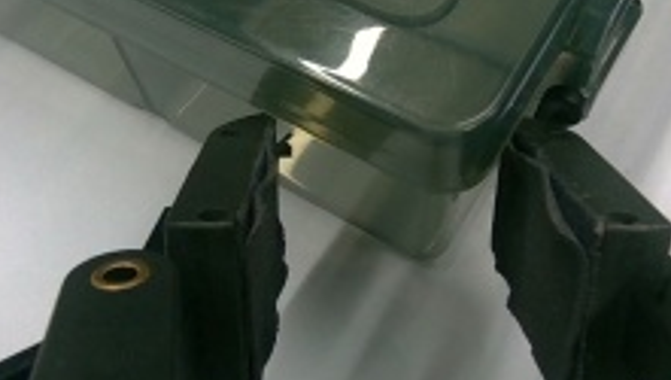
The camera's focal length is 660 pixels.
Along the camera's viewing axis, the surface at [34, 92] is 0.142 meters out.
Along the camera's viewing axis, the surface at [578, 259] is 0.073 meters out.
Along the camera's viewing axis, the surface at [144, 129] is 0.135 meters out.
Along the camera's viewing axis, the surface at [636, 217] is 0.071 meters out.
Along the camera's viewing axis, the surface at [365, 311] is 0.113 meters out.
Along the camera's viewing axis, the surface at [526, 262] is 0.086 meters out.
